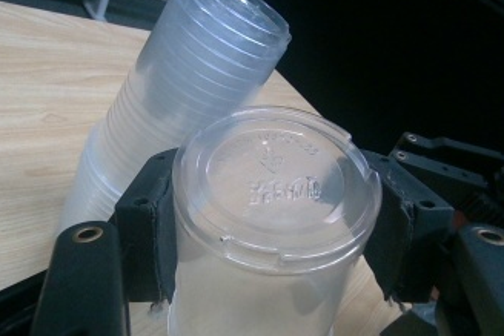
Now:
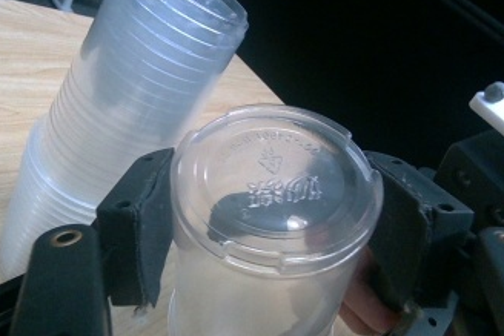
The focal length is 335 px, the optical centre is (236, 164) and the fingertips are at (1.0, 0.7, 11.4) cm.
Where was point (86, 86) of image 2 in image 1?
[143, 95]
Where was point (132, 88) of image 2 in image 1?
[184, 96]
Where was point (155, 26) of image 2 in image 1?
[207, 40]
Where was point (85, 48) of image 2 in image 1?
[141, 61]
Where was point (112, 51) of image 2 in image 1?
[168, 63]
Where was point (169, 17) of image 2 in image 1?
[219, 31]
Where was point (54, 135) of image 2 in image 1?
[110, 138]
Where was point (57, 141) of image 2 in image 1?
[113, 144]
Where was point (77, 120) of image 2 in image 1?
[132, 125]
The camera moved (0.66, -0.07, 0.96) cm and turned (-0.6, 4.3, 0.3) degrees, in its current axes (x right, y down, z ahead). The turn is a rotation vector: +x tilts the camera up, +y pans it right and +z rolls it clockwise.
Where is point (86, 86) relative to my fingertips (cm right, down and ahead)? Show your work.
Match in image 1: (143, 95)
Lens distortion: small
With the camera's turn undone = (143, 95) rotated by (0.6, -4.3, -0.3) degrees = (115, 90)
Shift in x = 115 − 86 = 29 px
Pixels from centre = 115 − 236 = -121 px
Depth = (focal length × move right − pixels from centre × move ahead) ÷ shift = (335 × 0.66 − (-121) × 0.96) ÷ 29 = (221.1 − (-116.16)) ÷ 29 = 337.26 ÷ 29 = 11.6 cm
Right of the camera = (x − centre x) × depth ÷ focal length = (86 − 236) × 11.6 ÷ 335 = -5.2 cm
Down from the camera = (y − centre y) × depth ÷ focal length = (86 − 164) × 11.6 ÷ 335 = -2.7 cm
Offset = (right, down, depth) − fingertips = (-5.2, -2.7, 11.6) − (1.0, 0.7, 11.4) = (-6.2, -3.4, 0.2) cm
Between the fingers? no
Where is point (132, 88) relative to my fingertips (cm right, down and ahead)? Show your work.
Match in image 1: (184, 96)
Lens distortion: small
With the camera's turn undone = (184, 96) rotated by (0.6, -4.3, -0.3) degrees = (157, 92)
Shift in x = 157 − 132 = 25 px
Pixels from centre = 157 − 236 = -79 px
Depth = (focal length × move right − pixels from centre × move ahead) ÷ shift = (335 × 0.66 − (-79) × 0.96) ÷ 25 = (221.1 − (-75.84)) ÷ 25 = 296.94 ÷ 25 = 11.9 cm
Right of the camera = (x − centre x) × depth ÷ focal length = (132 − 236) × 11.9 ÷ 335 = -3.7 cm
Down from the camera = (y − centre y) × depth ÷ focal length = (88 − 164) × 11.9 ÷ 335 = -2.7 cm
Offset = (right, down, depth) − fingertips = (-3.7, -2.7, 11.9) − (1.0, 0.7, 11.4) = (-4.7, -3.4, 0.5) cm
Between the fingers? no
